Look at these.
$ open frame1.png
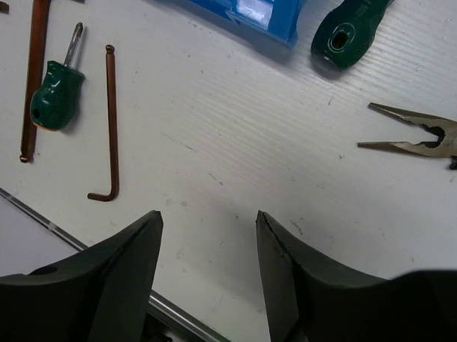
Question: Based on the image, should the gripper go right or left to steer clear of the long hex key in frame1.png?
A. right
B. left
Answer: A

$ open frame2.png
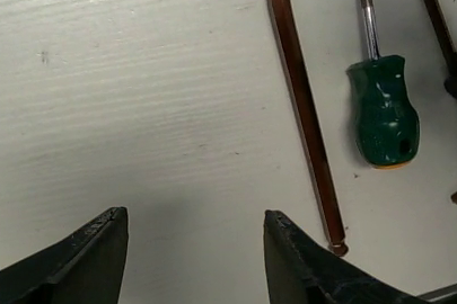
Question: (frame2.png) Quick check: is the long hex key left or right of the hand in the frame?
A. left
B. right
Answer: B

